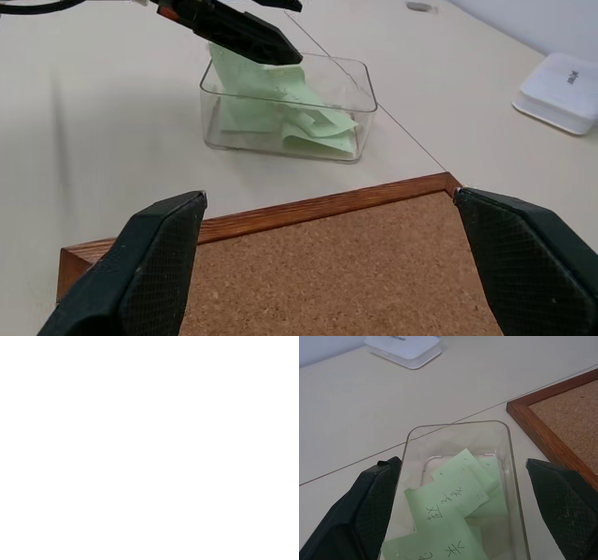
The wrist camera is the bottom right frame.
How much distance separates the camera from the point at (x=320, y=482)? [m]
I'd say 0.231 m.
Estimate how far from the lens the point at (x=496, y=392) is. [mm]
Approximately 270 mm.
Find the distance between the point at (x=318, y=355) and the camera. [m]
0.457 m, roughly.
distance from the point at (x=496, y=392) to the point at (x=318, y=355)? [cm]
About 46.6 cm, straight-line.
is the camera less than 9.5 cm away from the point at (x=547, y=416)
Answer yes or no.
No.
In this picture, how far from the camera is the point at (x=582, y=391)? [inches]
Estimated at 9.3 in.
